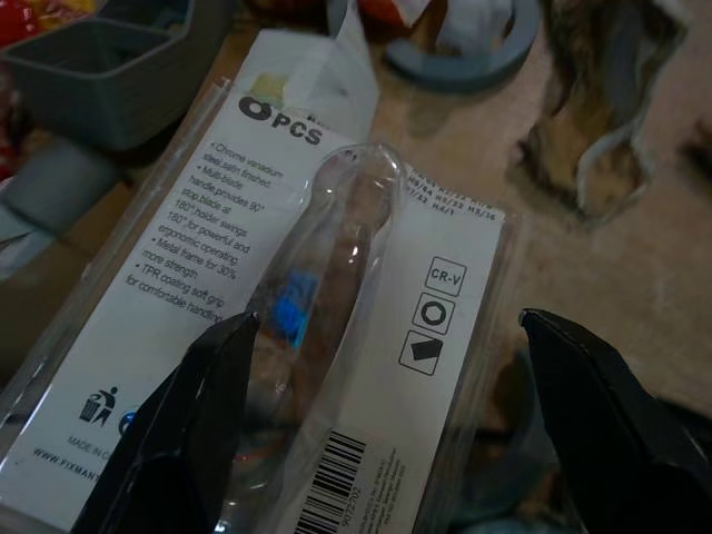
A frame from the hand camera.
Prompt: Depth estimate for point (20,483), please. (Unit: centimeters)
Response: Around 11.4 cm

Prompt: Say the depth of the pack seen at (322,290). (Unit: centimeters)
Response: Around 12.5 cm

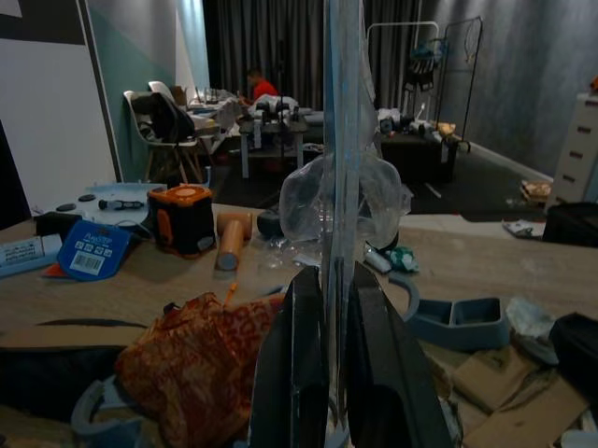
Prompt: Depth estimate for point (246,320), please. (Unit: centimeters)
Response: Around 27.0 cm

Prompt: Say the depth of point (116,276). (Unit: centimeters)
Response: Around 48.2 cm

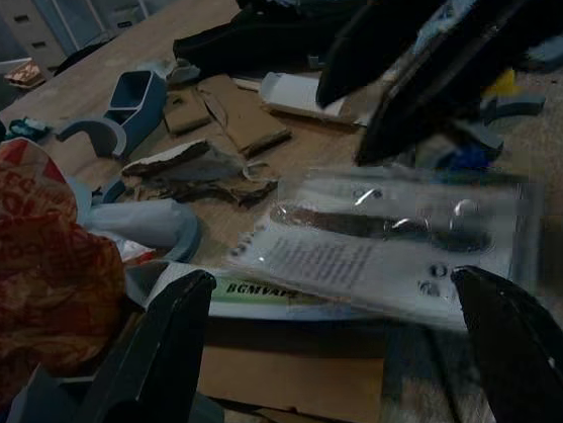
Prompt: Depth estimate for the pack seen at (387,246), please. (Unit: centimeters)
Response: Around 19.8 cm

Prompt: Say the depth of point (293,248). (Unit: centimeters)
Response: Around 21.2 cm

